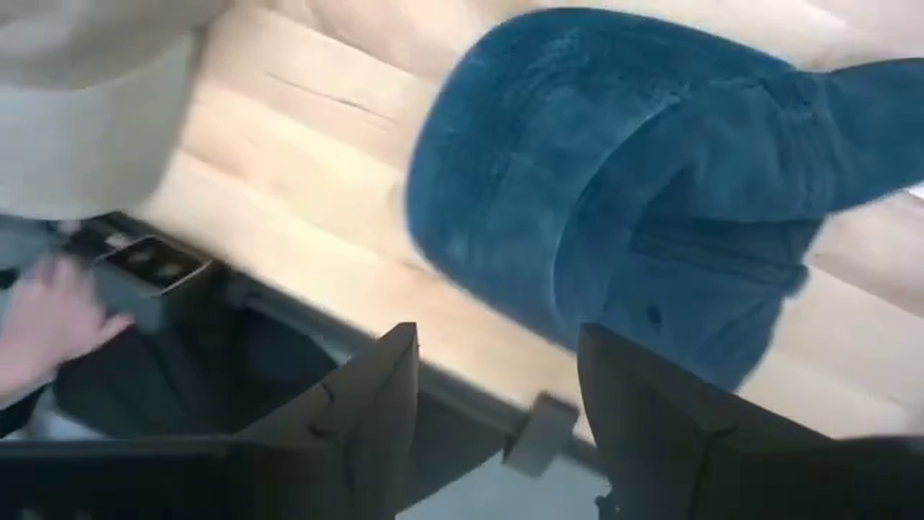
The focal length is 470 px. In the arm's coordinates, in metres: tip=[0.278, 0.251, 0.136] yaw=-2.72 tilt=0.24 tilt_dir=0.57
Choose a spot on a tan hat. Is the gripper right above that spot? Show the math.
Tan hat: at (94, 52)
Spot straight below the gripper: (540, 215)
Gap right in the image ≈ -0.216 m
Gap up in the image ≈ 0.065 m
Image right, in the arm's axes = (cos(yaw), sin(yaw)) = (cos(-2.72), sin(-2.72)) = (-0.912, -0.409)
Image up, in the arm's axes = (-sin(yaw), cos(yaw)) = (0.409, -0.912)
Move = gap right × image right + gap up × image up = -0.216 × (-0.912, -0.409) + 0.065 × (0.409, -0.912) = (0.224, 0.029) m
Goal = tip + move = (0.278, 0.251) + (0.224, 0.029) = (0.502, 0.280) m
Distance to move = √(0.224² + 0.029²) = 0.226 m
Lined up (within 0.02 m)? 0.226 ≥ 0.02, so no
